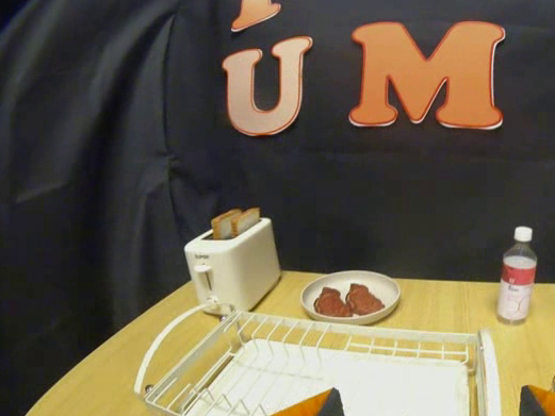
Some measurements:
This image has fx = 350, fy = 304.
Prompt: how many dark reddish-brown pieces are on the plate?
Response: two

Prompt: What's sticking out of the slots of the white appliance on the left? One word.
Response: bread

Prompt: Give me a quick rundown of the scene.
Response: A wooden table holds a white toaster with bread in it, a light plate with two dark reddish-brown pieces, a clear bottle with a pink label and a white wire rack. Behind it hangs a dark cloth backdrop with orange letters on it. Orange-tipped gripper fingers poke in at the bottom edge.

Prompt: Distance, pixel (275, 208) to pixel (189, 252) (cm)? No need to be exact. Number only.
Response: 36

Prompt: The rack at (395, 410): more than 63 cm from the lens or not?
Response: Nope.

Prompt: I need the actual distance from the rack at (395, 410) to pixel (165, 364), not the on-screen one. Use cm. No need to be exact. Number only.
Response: 39

